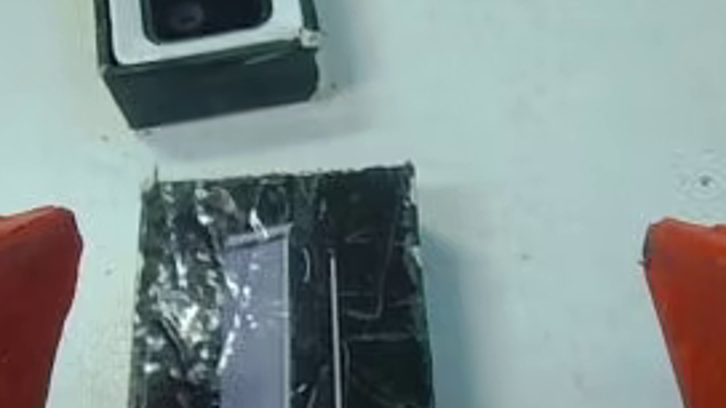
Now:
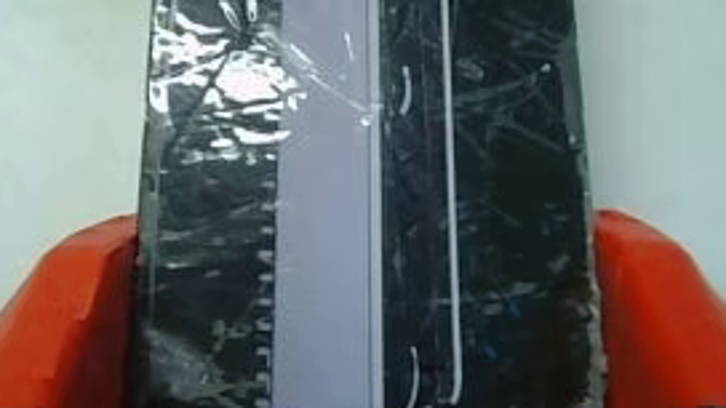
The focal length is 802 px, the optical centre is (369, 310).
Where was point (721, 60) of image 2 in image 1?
[500, 269]
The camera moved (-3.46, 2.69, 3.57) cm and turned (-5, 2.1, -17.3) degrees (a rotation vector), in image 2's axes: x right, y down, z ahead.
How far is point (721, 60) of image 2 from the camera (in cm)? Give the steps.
Match in image 1: (500, 269)
Lens distortion: small
Corrected for the turn = (500, 269) rotated by (5, -2.1, 17.3) degrees = (488, 236)
Disparity in x = 488 - 721 = -233 px
Pixels from centre = 488 - 369 = 119 px
Depth = (focal length * move right - pixels from centre * move ahead) / disparity = (802 * (-3.46) - 119 * 3.57) / (-233) = (-2774.92 - 424.83) / (-233) = -3199.75 / (-233) = 13.7 cm
